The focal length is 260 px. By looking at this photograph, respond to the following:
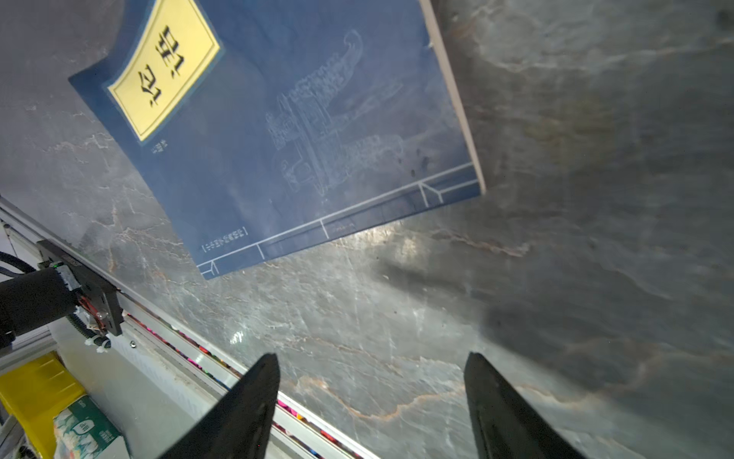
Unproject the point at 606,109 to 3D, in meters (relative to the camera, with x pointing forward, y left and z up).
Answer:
(0.072, -0.066, 0.029)

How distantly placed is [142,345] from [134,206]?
0.184 metres

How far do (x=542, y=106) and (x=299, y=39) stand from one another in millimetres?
82

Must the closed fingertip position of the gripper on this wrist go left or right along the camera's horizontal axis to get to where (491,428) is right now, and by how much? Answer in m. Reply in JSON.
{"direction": "right", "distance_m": 0.038}

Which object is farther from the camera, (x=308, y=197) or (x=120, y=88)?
(x=120, y=88)

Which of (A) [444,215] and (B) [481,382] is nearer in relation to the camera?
(B) [481,382]

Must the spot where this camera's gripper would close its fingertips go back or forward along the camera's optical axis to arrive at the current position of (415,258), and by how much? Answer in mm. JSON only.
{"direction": "forward", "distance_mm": 17}

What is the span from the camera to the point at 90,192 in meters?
0.252

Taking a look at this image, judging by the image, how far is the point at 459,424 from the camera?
0.127 metres

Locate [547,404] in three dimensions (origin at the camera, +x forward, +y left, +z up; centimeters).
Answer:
(10.4, -7.1, -6.9)

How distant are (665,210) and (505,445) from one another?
7.7cm

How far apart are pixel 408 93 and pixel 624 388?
0.121 m

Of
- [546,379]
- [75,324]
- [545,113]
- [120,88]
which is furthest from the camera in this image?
[75,324]

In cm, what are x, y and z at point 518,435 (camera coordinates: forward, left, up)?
(6.2, -3.6, -4.9)

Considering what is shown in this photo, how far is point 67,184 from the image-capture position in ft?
0.891

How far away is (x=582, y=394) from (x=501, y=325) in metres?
0.035

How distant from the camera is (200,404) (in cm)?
27.1

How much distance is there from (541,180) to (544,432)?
0.214 feet

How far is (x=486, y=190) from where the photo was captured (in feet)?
0.301

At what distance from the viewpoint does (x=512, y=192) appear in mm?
88

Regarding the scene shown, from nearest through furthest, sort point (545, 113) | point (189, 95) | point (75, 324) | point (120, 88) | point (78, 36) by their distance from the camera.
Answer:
point (545, 113), point (189, 95), point (120, 88), point (78, 36), point (75, 324)

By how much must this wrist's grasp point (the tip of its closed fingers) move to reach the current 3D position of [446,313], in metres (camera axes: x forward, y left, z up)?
(0.018, -0.034, 0.013)

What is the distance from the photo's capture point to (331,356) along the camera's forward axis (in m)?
0.156

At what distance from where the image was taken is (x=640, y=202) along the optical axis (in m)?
0.074

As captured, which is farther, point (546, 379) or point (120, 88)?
point (120, 88)

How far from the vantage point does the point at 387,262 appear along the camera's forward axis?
0.119m

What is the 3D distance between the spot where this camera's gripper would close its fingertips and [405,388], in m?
0.056
